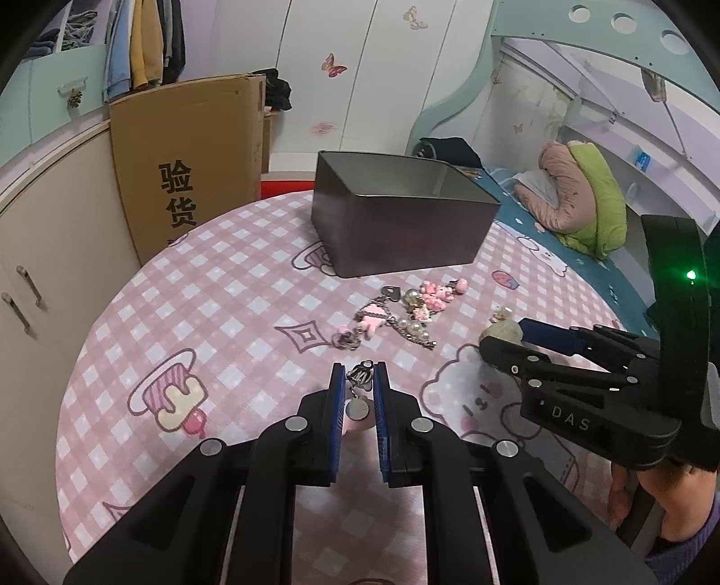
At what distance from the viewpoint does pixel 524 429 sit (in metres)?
0.14

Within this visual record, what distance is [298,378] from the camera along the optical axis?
0.15 m

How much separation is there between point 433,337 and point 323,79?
56.30 inches

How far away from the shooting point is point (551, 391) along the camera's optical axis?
100 millimetres

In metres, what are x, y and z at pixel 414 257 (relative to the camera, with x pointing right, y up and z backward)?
(0.042, 0.036, -0.220)

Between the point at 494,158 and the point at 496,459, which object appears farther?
the point at 494,158

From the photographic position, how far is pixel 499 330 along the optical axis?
19.1 cm

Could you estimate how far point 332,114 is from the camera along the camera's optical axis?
1.20m

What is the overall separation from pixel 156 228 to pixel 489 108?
1816mm

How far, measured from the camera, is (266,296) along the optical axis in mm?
183

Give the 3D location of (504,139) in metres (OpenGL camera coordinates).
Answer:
(0.942, 1.073, -1.435)

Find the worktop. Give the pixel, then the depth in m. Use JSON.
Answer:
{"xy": [216, 288], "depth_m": 0.179}

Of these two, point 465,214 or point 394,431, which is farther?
point 465,214

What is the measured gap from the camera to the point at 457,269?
246 millimetres

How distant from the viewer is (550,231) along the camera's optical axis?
119.5 cm

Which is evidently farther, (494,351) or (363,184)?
(363,184)

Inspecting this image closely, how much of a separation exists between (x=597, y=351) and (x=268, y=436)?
0.20m

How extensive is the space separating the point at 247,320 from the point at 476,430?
15.6 centimetres

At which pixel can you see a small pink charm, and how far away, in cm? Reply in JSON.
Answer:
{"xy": [358, 412], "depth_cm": 11.1}
